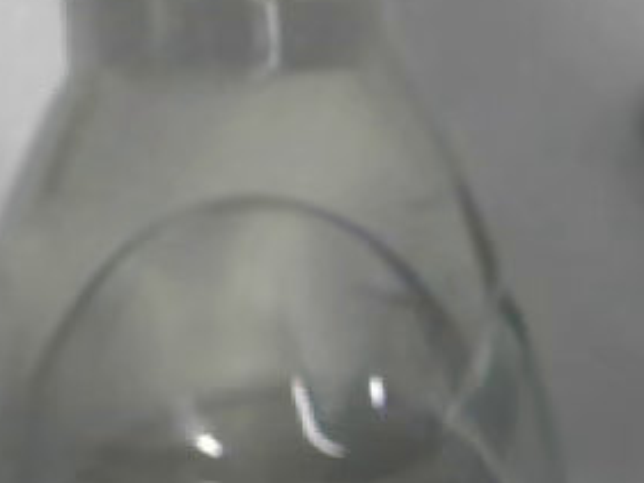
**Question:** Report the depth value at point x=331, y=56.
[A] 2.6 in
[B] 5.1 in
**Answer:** B

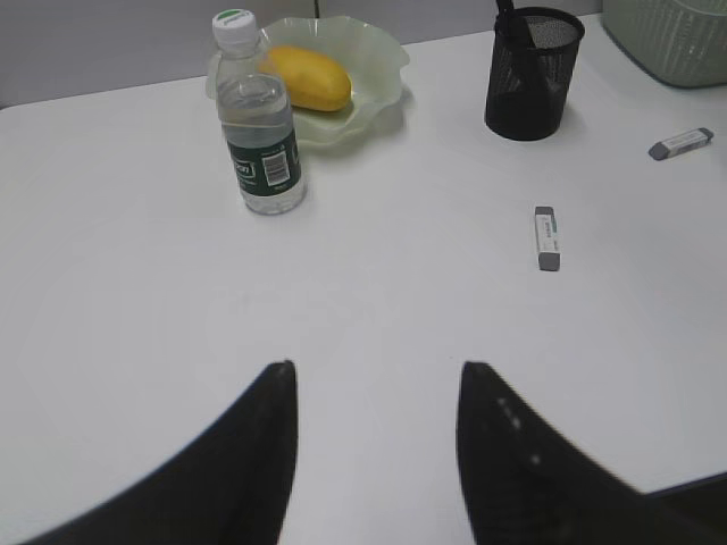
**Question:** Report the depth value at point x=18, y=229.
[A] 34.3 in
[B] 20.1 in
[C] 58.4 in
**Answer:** B

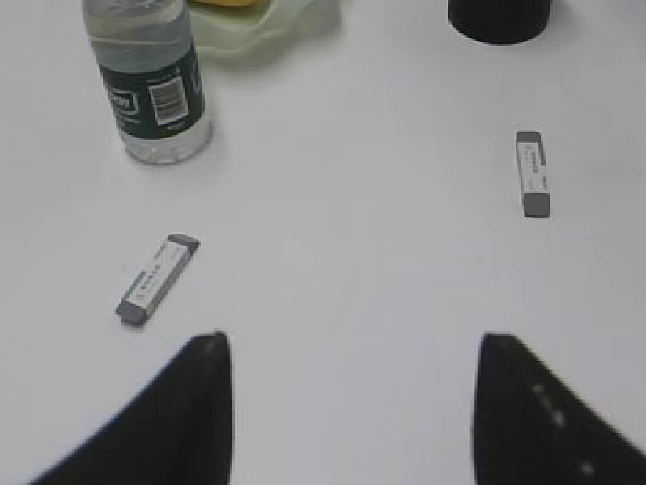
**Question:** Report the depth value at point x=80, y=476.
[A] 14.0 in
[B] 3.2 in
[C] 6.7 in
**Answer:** B

